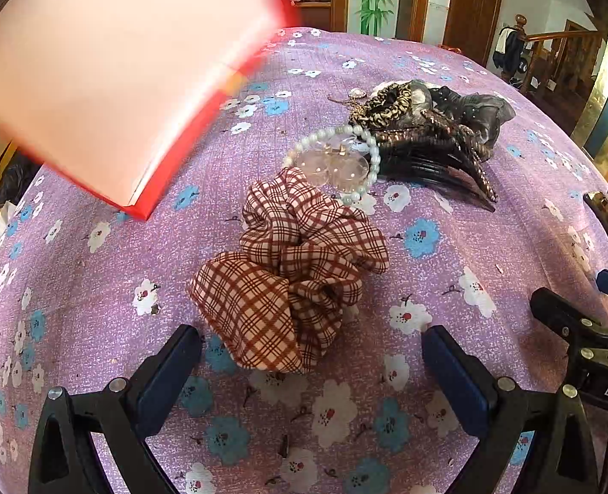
measured depth of the point at (383, 75) (centimeters) ... 30
the point at (106, 274) distance from viewpoint (centimeters) ... 13
the point at (438, 225) to the point at (383, 75) dist (centimeters) ... 28
the point at (106, 274) to the point at (121, 290) dist (centimeters) ... 2
est. distance the point at (453, 216) to the point at (526, 325) (centimeters) ... 8
the point at (121, 290) camera depth (centimeters) ... 12
the point at (131, 278) depth (centimeters) ... 13
nearer the camera, the point at (453, 216) or the point at (526, 325) ... point at (526, 325)
